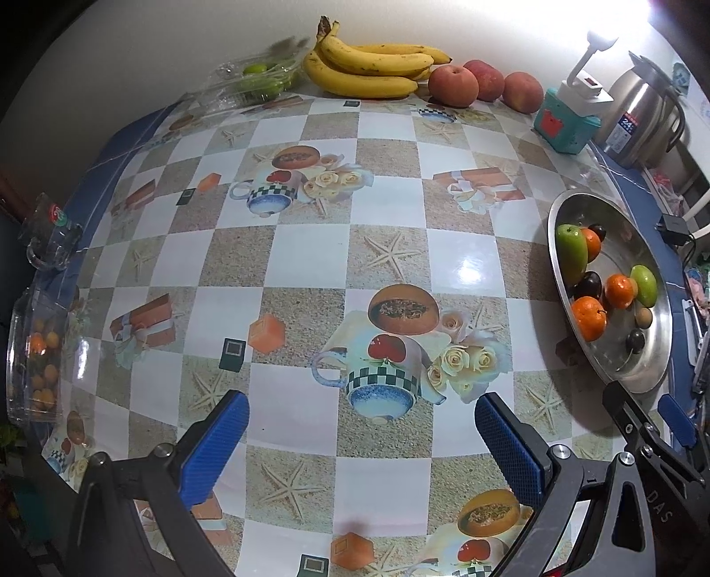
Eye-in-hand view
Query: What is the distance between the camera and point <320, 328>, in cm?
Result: 20.1
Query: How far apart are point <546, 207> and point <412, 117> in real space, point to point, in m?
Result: 0.200
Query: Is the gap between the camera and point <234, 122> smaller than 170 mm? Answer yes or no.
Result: No.
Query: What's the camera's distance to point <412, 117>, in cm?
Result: 28.0
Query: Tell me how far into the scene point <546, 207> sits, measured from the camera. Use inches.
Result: 9.4
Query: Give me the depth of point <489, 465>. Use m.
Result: 0.165
